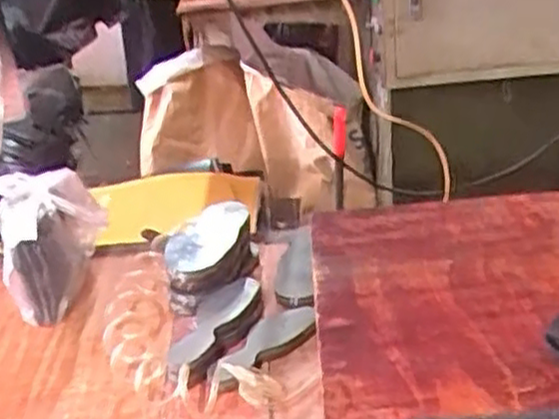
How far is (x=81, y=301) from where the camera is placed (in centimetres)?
124.3

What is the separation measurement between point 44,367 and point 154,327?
0.581ft

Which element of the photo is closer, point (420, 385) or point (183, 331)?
point (420, 385)

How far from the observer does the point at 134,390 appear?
1044 mm

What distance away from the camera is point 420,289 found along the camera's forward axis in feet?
2.722

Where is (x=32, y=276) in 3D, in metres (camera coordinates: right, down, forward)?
(-0.368, 0.100, 1.173)

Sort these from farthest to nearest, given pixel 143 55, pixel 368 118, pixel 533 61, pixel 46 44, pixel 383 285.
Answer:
pixel 143 55, pixel 368 118, pixel 533 61, pixel 46 44, pixel 383 285

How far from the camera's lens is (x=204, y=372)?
3.611 feet

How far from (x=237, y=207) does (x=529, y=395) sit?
2.671ft

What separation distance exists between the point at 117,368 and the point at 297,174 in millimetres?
1930

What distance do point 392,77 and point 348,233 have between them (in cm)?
104.4

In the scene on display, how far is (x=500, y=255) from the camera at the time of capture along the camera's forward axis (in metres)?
0.863

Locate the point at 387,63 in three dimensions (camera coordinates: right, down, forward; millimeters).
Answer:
(268, -362, 1919)

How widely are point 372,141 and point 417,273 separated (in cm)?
169.4

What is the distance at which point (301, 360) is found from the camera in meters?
1.091

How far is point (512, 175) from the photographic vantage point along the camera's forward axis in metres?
2.257

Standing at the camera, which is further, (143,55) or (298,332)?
(143,55)

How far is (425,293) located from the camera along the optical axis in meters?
0.822

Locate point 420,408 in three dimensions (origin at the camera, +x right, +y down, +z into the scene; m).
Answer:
(0.121, 0.170, 0.661)

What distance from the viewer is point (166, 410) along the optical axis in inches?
40.12

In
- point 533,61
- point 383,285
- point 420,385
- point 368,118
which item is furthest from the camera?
point 368,118

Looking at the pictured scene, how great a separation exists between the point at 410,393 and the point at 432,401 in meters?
0.020

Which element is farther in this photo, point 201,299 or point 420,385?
point 201,299
